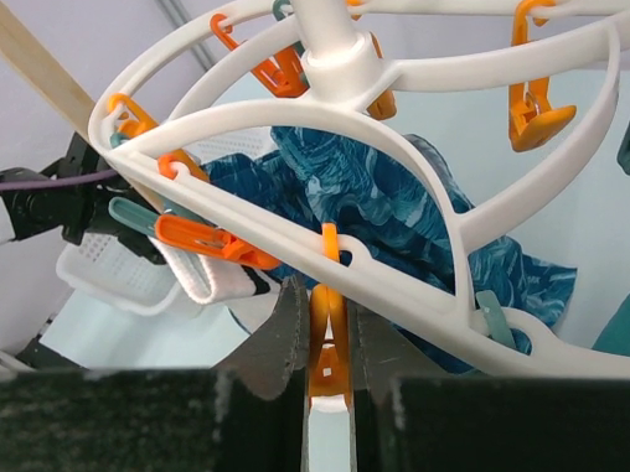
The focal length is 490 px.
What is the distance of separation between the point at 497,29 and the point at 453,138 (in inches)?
6.90

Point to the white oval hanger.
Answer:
[428, 3]

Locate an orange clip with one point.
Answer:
(328, 371)

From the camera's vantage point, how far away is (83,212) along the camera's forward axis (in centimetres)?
55.7

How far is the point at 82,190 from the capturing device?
0.549m

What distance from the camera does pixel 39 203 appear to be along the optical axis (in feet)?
1.701

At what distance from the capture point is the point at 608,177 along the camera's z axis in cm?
62.7

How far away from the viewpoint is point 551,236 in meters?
0.612

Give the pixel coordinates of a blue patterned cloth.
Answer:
[408, 196]

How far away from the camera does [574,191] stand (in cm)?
63.3

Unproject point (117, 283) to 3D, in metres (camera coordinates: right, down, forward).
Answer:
(-0.328, 0.074, 0.808)

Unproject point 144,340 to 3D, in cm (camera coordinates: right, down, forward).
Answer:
(-27.6, 16.3, 78.6)

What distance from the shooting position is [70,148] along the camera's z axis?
56.2cm

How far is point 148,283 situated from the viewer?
2.610ft
